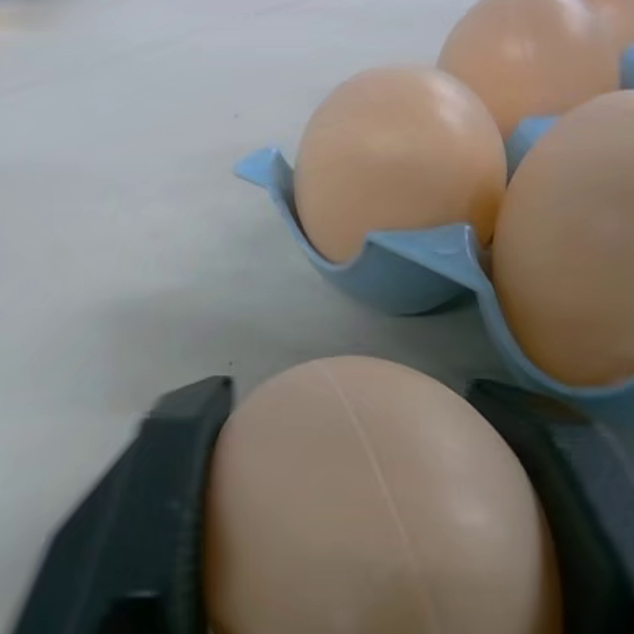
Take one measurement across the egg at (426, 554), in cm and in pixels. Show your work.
Physical size ≈ 3.7 cm
Opposite edges: (205, 554), (554, 554)
Apparent size = 554 - 205 = 349 px
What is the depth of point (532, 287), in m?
0.094
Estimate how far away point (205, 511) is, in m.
0.072
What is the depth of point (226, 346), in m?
0.131
